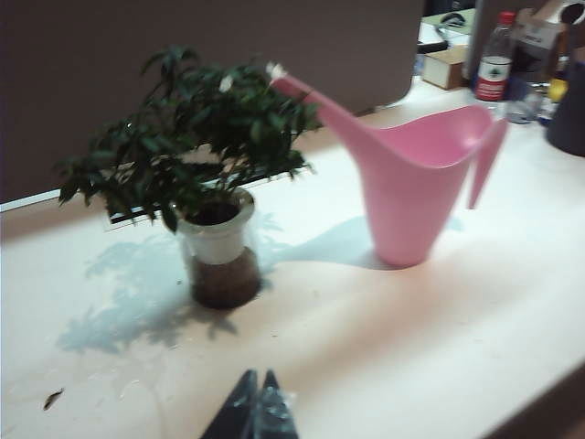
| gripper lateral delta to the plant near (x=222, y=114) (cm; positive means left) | +6.6 |
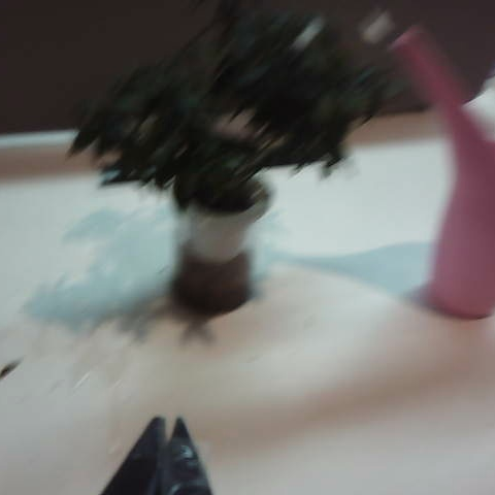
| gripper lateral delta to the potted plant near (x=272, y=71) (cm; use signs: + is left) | -5.0 |
